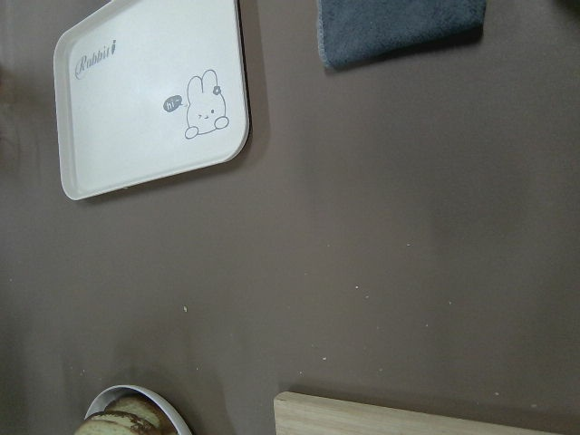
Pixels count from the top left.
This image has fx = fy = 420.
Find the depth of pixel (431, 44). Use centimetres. Roughly 30.7cm
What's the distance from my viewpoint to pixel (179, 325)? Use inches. Roughly 17.6in
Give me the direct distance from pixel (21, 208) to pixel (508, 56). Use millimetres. Roughly 659mm
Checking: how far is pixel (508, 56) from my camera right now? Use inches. Roughly 11.0in
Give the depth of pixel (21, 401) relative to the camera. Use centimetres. Roughly 62.7cm
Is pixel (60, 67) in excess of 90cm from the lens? No
